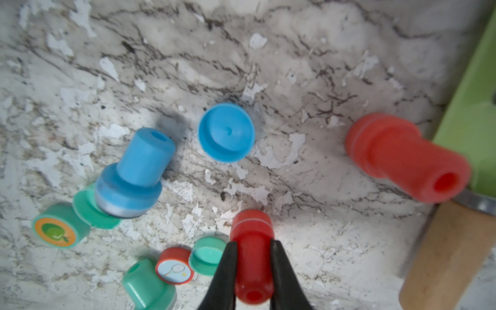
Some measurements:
> Tell which is farther away: the blue cap at 226,128 or the teal cap at 209,247.
The teal cap.
> Quick check: width of the blue cap at 226,128? I need it in cm.
2.6 cm.
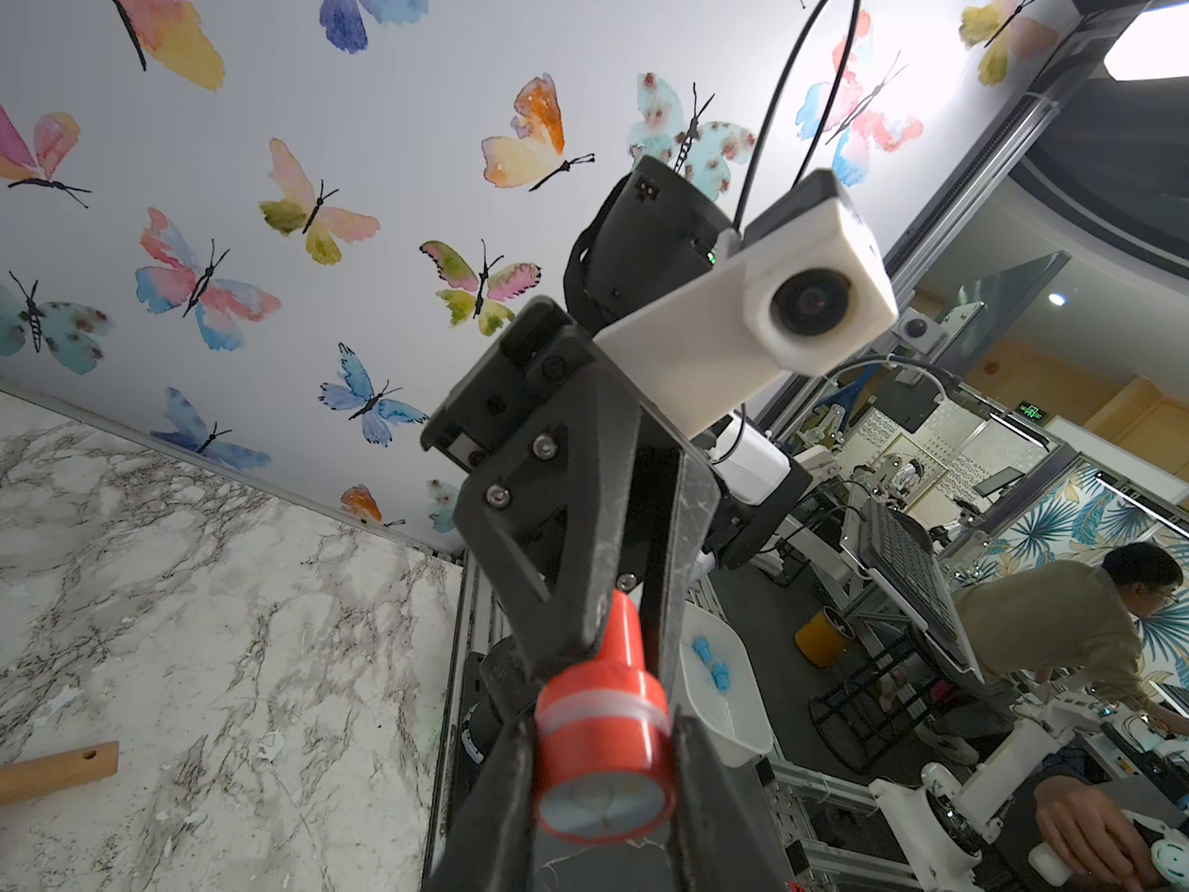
> Quick check: width of the red cap at 603,710? I need it in cm.
2.3 cm.
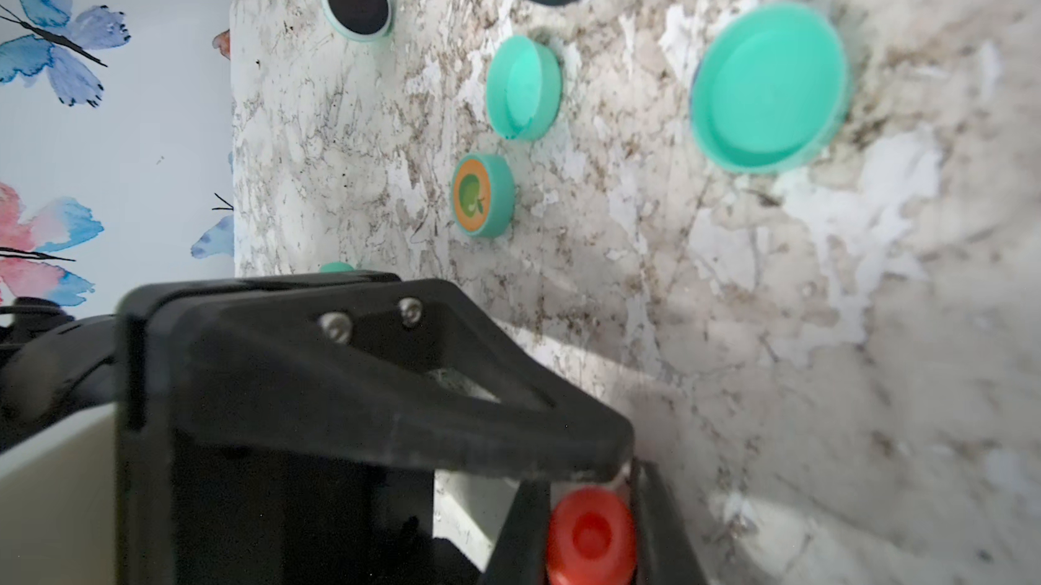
> Quick check: width of the teal cap at 772,88? I need it in cm.
2.6 cm.
